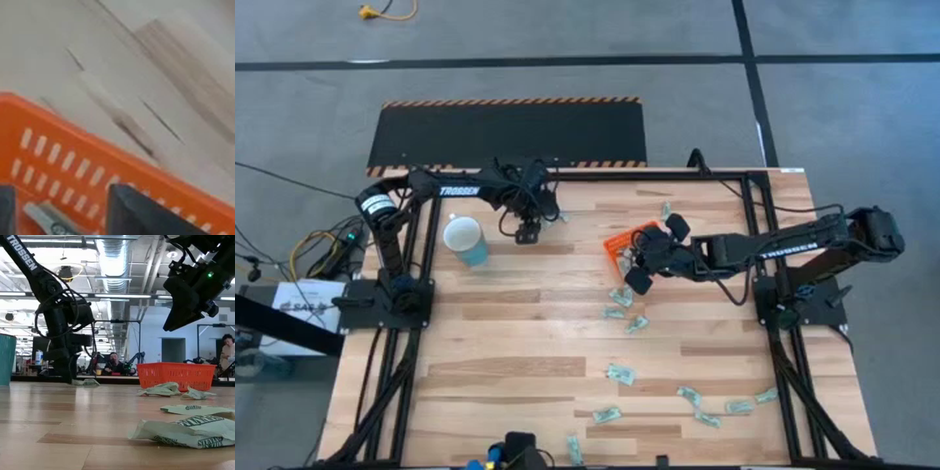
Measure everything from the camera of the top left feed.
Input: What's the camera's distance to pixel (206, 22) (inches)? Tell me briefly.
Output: I'd say 13.7 inches.
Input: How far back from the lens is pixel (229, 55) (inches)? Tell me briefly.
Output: Close to 13.3 inches.
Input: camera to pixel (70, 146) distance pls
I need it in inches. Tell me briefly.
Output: It's roughly 8.4 inches from the lens.
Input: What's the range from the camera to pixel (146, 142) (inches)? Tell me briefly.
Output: I'd estimate 11.3 inches.
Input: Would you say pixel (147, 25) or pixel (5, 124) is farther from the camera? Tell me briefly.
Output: The farther one is pixel (147, 25).
